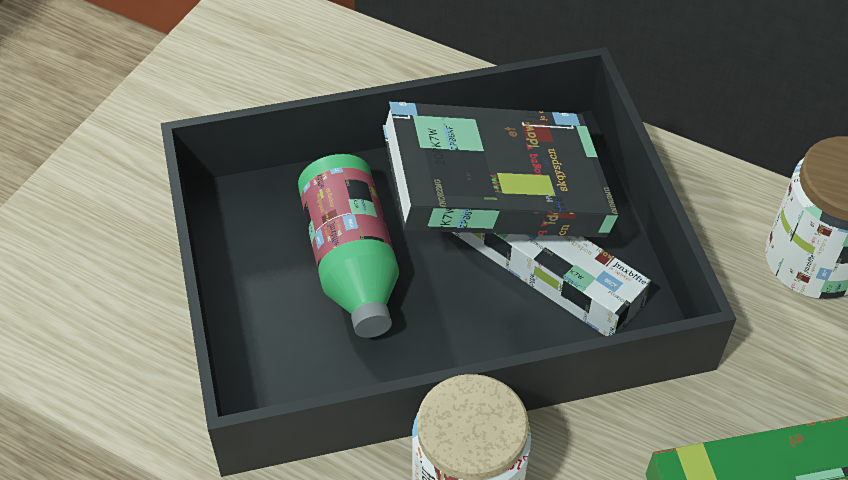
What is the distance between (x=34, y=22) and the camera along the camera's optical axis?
2152 millimetres

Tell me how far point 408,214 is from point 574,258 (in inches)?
6.09

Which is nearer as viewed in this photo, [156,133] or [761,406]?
[761,406]

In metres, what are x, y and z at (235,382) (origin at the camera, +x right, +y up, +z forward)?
(-0.149, -0.113, 0.954)

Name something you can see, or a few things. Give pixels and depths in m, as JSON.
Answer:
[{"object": "book", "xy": [496, 171], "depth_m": 0.957}]

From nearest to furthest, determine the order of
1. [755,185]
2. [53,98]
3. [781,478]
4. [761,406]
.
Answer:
[781,478] → [761,406] → [755,185] → [53,98]

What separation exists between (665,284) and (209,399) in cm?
39.6

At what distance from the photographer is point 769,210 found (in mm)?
1068

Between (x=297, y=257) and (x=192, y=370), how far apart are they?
0.442 feet

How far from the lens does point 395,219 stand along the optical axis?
105.4cm

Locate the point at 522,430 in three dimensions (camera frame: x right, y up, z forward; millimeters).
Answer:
(66, -128, 809)

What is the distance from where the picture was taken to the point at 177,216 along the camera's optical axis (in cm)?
96.3

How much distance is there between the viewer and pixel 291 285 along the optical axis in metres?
1.01

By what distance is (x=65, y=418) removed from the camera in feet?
3.08

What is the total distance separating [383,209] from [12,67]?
1.26m

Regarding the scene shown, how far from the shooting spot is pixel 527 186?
0.95m

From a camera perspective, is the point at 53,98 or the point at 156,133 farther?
the point at 53,98

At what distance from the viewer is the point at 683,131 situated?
4.815 feet
